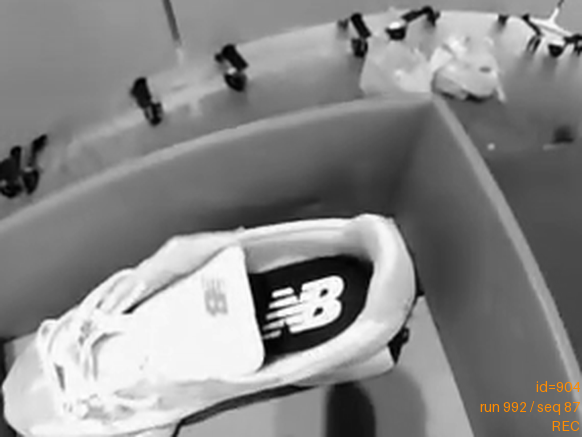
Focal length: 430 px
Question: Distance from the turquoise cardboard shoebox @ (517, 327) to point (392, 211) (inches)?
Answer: 6.3 in

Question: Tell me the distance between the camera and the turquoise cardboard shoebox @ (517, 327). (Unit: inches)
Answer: 7.5 in

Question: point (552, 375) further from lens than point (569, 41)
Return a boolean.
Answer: false

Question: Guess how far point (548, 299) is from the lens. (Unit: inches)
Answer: 6.7 in

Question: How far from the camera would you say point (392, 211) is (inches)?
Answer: 13.2 in

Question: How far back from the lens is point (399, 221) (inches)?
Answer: 12.9 in

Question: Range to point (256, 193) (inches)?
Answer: 10.5 in

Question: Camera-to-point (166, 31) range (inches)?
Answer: 51.7 in

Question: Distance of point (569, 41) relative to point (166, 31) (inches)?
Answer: 70.4 in

